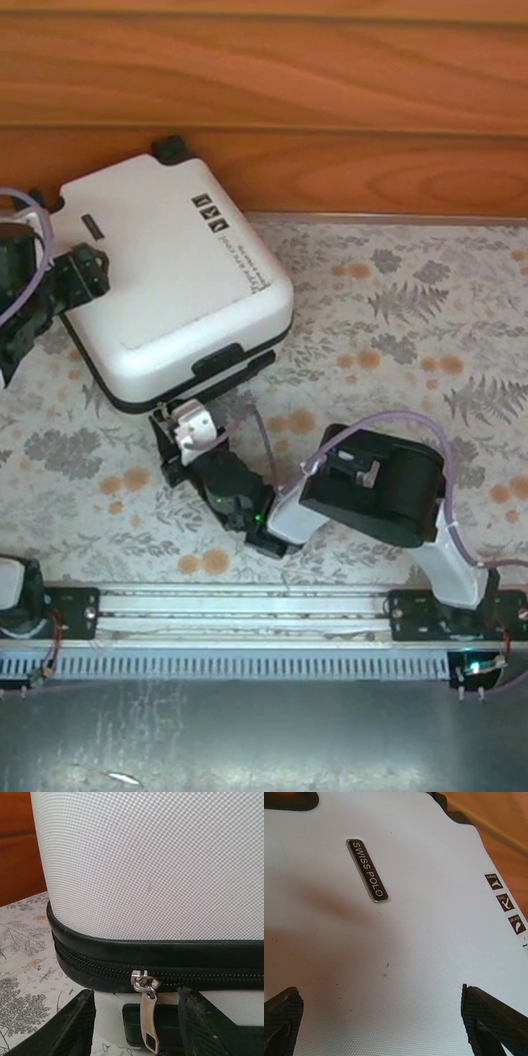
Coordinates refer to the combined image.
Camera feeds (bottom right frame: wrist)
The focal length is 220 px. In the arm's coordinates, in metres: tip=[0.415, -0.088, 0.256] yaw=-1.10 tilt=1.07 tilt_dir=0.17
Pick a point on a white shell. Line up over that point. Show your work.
White shell: pixel (384, 946)
Spot straight below the gripper: (351, 1009)
Gap right in the image ≈ 0.019 m
Gap up in the image ≈ 0.041 m
Image right, in the arm's axes = (cos(yaw), sin(yaw)) = (cos(-1.10), sin(-1.10)) = (0.454, -0.891)
Image up, in the arm's axes = (-sin(yaw), cos(yaw)) = (0.891, 0.454)
Move = gap right × image right + gap up × image up = 0.019 × (0.454, -0.891) + 0.041 × (0.891, 0.454) = (0.045, 0.002) m
New position = tip + move = (0.415, -0.088) + (0.045, 0.002) = (0.460, -0.086) m
Distance to move = √(0.045² + 0.002²) = 0.045 m
Lined up to begin with (within 0.02 m)? 0.045 ≥ 0.02, so no
